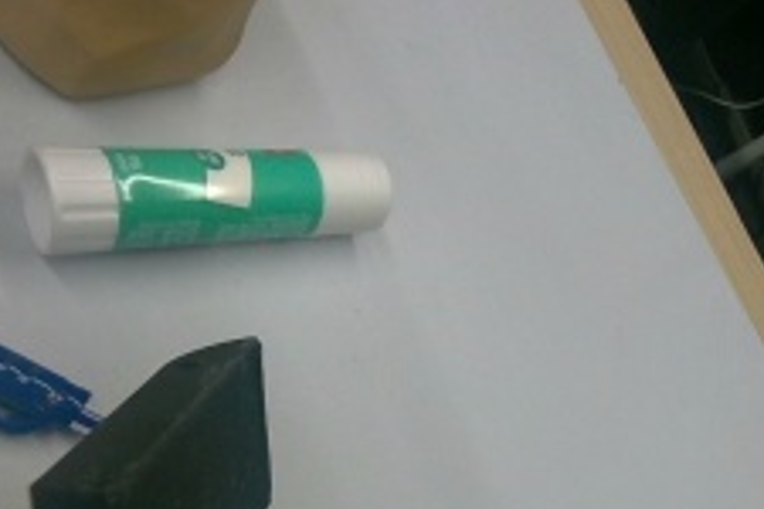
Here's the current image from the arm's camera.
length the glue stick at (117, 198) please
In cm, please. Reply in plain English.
I make the glue stick at (117, 198) about 9.6 centimetres.
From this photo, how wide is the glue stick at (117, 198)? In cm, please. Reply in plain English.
About 2.3 centimetres across.
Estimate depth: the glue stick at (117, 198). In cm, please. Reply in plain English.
Somewhere near 17.1 centimetres.
